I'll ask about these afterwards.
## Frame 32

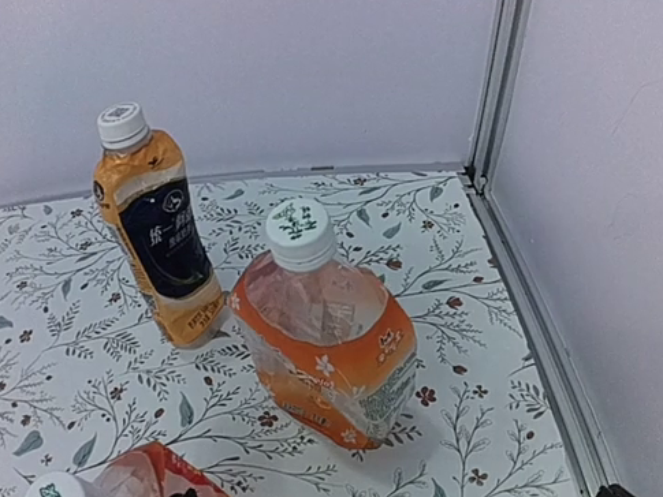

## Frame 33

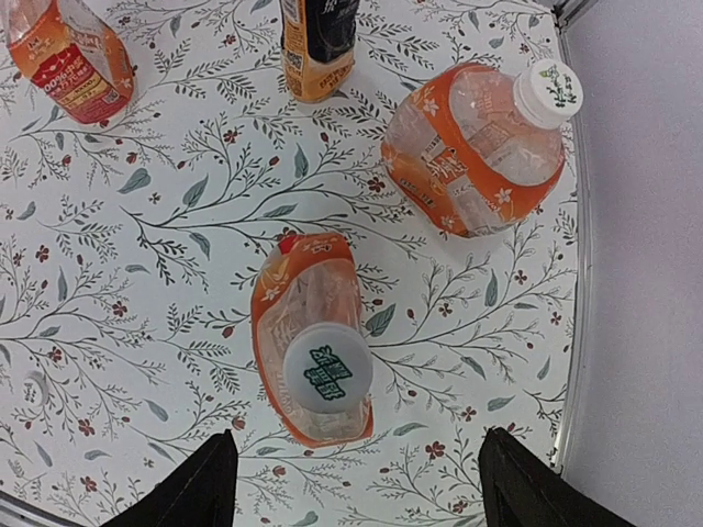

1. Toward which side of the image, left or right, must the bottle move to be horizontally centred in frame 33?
Left
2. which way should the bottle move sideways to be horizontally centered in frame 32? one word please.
Right
